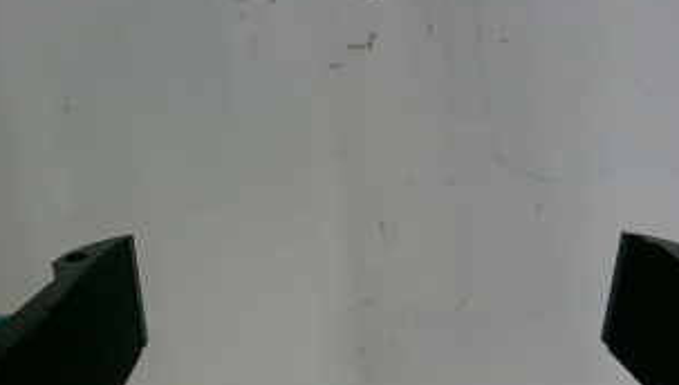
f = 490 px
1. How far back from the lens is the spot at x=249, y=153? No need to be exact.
Approximately 25 centimeters
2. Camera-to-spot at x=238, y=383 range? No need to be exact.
Approximately 26 centimeters
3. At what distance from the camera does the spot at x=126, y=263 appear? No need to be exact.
Approximately 9 centimeters
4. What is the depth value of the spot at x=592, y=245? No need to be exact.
Approximately 27 centimeters
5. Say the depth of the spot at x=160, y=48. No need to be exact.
Approximately 24 centimeters
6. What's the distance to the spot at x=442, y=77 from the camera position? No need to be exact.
Approximately 26 centimeters
